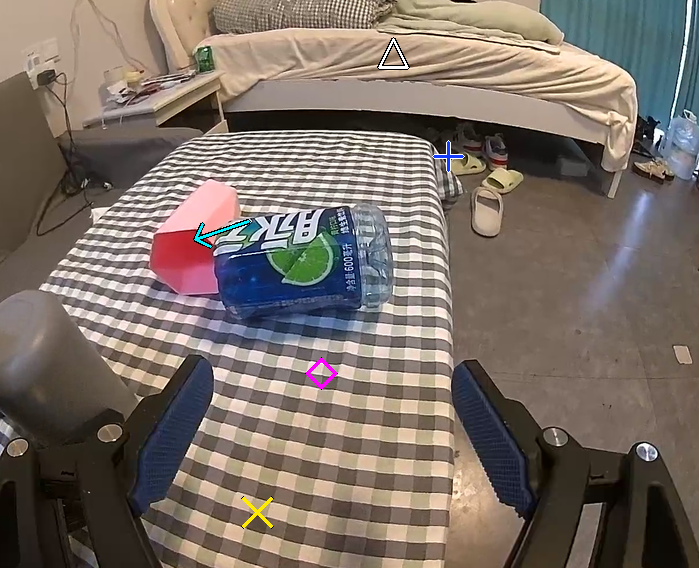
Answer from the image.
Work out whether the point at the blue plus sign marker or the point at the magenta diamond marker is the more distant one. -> point at the blue plus sign marker
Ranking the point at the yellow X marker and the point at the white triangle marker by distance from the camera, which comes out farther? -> point at the white triangle marker
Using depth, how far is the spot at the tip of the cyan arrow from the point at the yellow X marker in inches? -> 7.3
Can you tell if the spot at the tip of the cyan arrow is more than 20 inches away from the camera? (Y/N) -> N
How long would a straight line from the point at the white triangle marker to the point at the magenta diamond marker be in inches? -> 53.8
